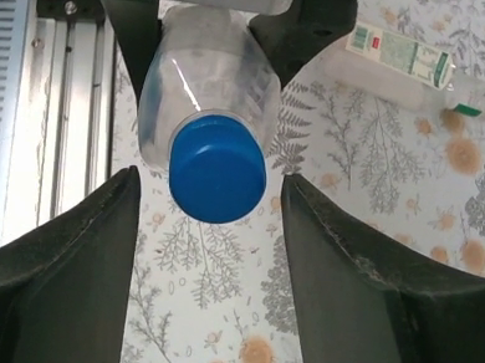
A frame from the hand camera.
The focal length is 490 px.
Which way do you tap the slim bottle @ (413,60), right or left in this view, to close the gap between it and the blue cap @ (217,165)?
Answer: Left
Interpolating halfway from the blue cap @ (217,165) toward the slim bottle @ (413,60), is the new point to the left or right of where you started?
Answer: Right
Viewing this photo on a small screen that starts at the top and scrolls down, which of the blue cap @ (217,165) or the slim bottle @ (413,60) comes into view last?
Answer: The blue cap
